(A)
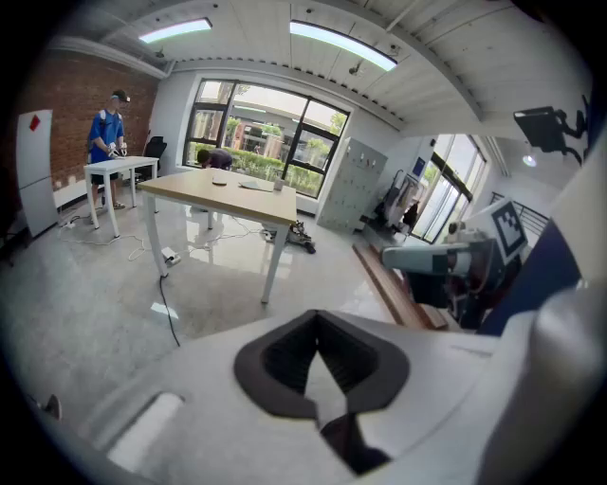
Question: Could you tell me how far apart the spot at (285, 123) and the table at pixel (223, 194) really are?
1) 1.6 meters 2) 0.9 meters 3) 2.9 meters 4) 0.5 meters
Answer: 3)

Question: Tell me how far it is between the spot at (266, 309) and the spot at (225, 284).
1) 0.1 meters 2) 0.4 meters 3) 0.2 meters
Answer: 2)

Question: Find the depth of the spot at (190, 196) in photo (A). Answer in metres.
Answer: 0.6 meters

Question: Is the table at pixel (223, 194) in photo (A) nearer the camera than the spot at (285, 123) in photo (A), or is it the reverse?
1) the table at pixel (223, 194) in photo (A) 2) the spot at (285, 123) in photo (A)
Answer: 1)

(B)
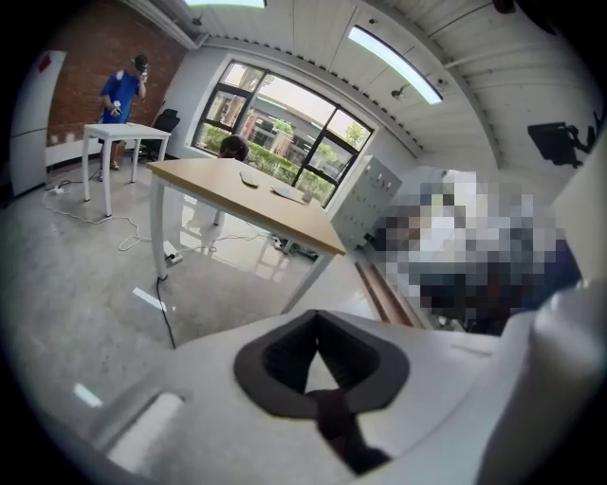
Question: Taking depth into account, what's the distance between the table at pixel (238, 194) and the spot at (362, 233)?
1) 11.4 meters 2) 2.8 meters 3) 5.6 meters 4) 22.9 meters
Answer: 2)

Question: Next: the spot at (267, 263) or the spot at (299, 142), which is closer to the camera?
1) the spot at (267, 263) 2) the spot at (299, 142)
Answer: 1)

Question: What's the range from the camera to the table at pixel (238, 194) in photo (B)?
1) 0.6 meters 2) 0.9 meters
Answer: 1)

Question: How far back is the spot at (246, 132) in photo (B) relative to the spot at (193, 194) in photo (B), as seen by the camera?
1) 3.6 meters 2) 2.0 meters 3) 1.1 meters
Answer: 2)

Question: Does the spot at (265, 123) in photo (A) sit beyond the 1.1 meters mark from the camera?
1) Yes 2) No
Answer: 1)

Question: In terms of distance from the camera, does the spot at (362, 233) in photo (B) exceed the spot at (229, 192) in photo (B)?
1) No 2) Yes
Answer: 2)

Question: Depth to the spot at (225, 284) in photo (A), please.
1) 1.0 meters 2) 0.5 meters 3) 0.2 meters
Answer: 1)

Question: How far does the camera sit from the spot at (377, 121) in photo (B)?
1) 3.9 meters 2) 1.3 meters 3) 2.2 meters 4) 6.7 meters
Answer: 3)

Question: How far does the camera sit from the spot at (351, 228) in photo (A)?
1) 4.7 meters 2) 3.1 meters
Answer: 2)

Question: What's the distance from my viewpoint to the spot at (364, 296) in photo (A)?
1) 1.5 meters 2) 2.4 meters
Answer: 1)

